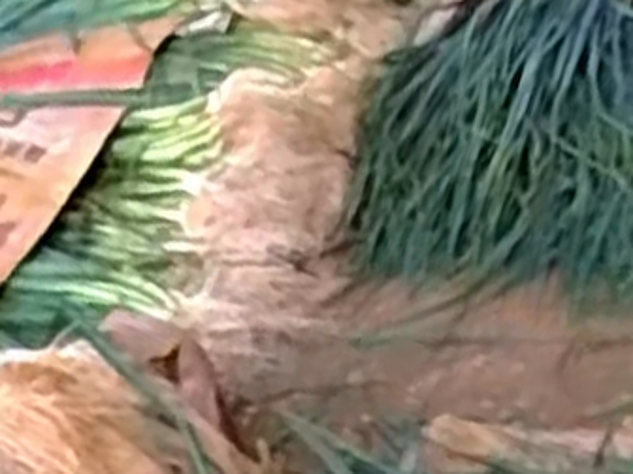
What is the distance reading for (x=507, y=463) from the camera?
138.8 centimetres

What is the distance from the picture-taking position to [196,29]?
2.032 metres

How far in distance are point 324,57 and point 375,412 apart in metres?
0.685

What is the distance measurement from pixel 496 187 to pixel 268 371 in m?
0.470

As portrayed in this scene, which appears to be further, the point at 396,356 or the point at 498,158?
the point at 498,158

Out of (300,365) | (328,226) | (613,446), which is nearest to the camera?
(613,446)

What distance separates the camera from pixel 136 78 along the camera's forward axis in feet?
6.225

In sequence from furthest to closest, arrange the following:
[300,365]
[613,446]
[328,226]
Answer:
[328,226], [300,365], [613,446]

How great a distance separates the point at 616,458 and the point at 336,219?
1.955 feet

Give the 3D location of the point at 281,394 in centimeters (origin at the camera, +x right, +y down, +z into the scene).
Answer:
(-4.0, 18.0, 159.0)

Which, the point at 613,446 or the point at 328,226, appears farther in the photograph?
the point at 328,226

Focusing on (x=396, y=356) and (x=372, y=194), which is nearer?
(x=396, y=356)

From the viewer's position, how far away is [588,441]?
1428mm

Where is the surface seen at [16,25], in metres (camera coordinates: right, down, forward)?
(-0.447, -0.315, 2.072)

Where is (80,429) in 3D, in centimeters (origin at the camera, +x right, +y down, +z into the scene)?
(-12.6, 10.3, 73.6)

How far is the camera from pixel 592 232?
182.8 centimetres

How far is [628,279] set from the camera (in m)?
1.762

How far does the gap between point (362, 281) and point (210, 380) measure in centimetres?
50.9

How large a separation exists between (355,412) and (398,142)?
0.487m

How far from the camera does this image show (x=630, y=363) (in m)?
1.565

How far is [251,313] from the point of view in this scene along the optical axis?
1.644 m

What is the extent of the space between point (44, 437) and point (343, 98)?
4.038 ft

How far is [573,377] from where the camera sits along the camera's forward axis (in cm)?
157.8
